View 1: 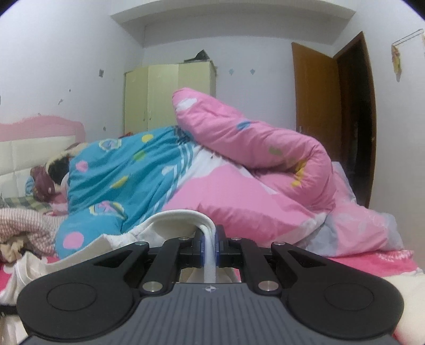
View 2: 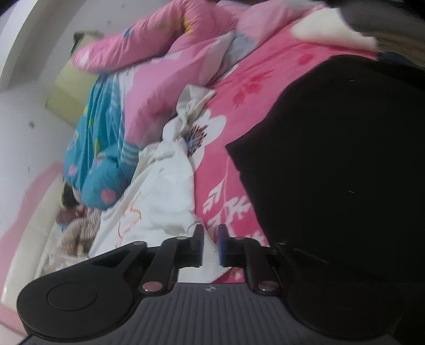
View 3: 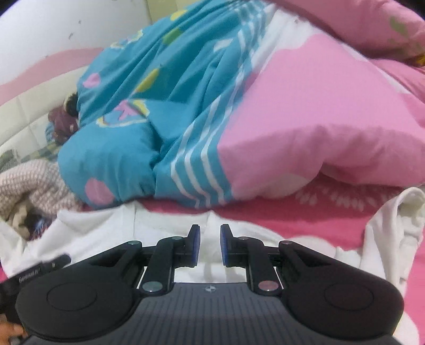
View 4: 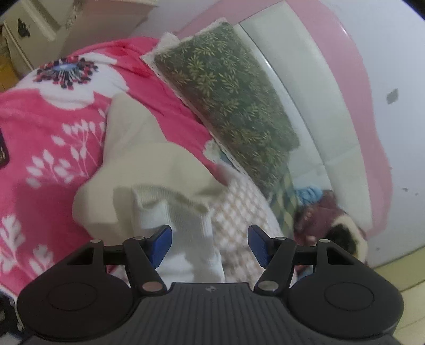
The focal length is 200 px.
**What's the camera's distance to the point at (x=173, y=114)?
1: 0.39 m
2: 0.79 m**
1

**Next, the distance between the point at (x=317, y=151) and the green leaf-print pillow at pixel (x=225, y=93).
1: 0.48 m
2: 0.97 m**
1

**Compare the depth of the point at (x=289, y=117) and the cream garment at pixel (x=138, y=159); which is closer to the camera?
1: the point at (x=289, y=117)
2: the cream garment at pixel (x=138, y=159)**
2

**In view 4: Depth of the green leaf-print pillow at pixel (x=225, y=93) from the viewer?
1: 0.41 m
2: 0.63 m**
1

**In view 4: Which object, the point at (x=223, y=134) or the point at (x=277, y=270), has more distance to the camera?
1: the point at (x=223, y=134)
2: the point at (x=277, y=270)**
1

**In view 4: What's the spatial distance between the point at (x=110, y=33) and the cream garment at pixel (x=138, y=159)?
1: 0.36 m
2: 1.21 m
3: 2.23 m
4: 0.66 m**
4

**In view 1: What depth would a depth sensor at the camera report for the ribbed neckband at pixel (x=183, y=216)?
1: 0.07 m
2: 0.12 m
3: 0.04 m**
2

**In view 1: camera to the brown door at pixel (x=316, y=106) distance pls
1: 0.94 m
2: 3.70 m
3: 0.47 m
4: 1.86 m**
4

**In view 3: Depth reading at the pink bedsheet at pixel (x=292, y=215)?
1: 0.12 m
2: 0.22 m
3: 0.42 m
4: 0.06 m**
2

